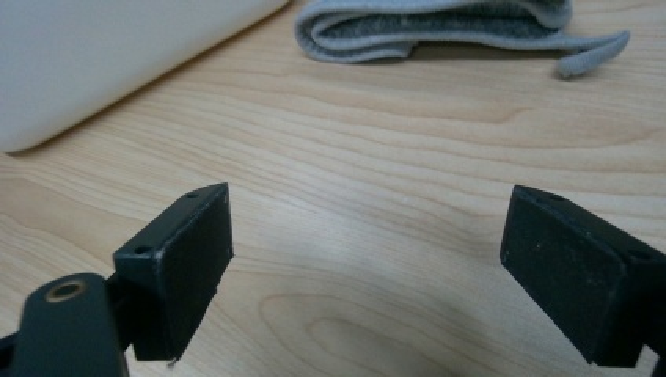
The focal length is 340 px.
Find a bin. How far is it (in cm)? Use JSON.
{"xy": [101, 54], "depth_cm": 19.8}
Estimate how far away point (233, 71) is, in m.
0.229
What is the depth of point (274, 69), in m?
0.221
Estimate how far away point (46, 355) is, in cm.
4.7
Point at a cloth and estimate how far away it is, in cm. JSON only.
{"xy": [439, 27], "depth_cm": 17.6}
